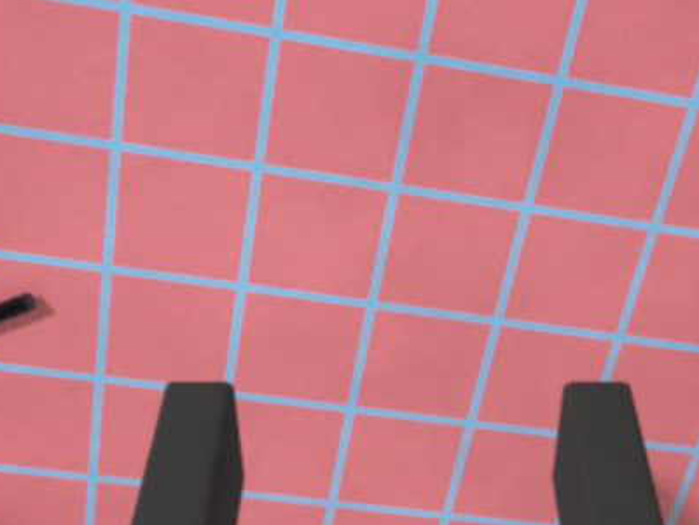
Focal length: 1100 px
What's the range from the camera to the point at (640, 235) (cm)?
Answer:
22.7
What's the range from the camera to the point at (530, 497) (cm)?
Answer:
26.1
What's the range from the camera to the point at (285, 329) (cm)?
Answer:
23.8
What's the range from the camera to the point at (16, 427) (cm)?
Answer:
25.0
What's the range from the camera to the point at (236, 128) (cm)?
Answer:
21.6
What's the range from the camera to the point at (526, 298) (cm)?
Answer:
23.4
